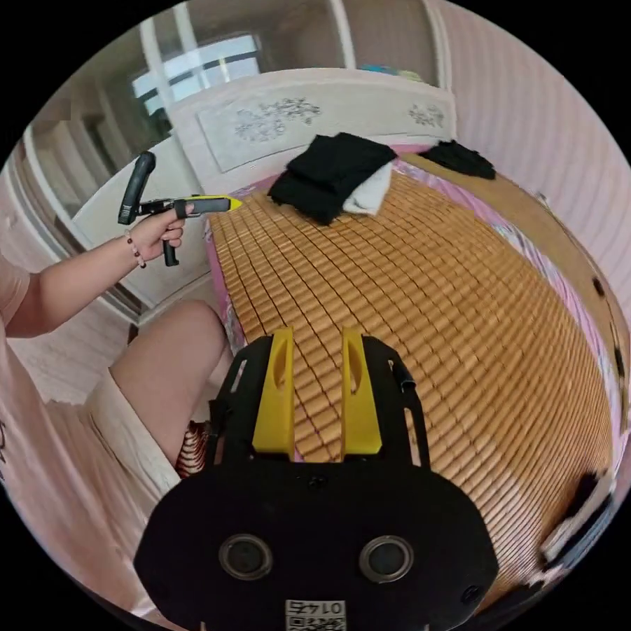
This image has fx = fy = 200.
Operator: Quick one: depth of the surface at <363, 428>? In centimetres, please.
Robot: 6.1
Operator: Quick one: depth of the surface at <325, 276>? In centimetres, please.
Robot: 47.4
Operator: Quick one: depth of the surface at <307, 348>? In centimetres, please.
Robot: 38.3
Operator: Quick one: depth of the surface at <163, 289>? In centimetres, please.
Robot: 125.4
